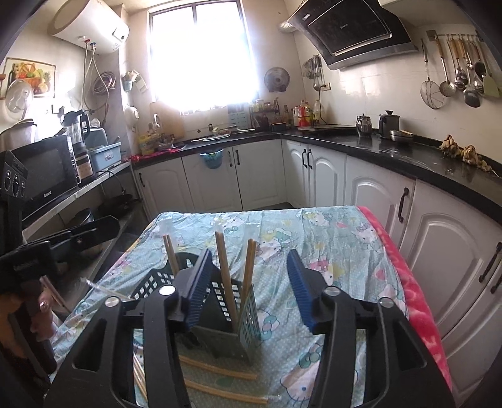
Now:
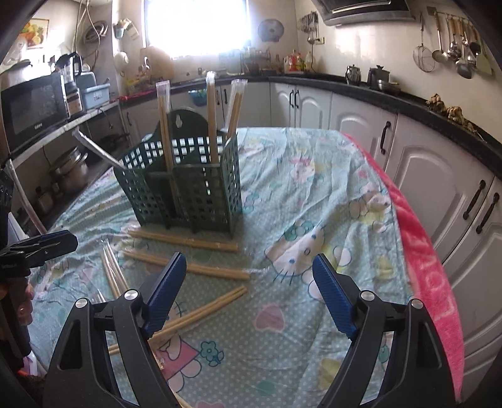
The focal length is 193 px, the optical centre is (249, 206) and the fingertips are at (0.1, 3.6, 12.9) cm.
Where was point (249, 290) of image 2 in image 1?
out of view
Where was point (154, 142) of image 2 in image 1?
[167, 274]
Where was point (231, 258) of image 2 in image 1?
[251, 385]
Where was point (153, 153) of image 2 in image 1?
[167, 281]
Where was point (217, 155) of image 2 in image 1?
[234, 309]
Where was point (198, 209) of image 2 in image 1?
[218, 347]
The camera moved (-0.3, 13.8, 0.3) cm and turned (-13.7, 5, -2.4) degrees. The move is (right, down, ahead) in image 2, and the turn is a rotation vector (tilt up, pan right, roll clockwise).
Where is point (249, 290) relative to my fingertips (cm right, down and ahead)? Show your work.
Same point in image 1: out of view, so can't triangulate
Estimated depth ≈ 20.0 cm
Right of the camera ≈ 0.0 cm
Down from the camera ≈ 9.3 cm
From the fingertips = (right, down, depth) − fingertips = (0.0, 9.3, 20.0) − (0.1, 3.6, 12.9) = (-0.1, 5.7, 7.1) cm
Between the fingers? no
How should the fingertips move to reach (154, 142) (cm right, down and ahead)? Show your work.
Same point in image 1: (167, 274)
Lens distortion: too large to triangulate
Estimated depth ≈ 27.3 cm
Right of the camera ≈ -15.3 cm
Down from the camera ≈ -10.3 cm
From the fingertips = (right, down, depth) − fingertips = (-15.3, -10.3, 27.3) − (0.1, 3.6, 12.9) = (-15.4, -13.9, 14.4) cm
Between the fingers? no
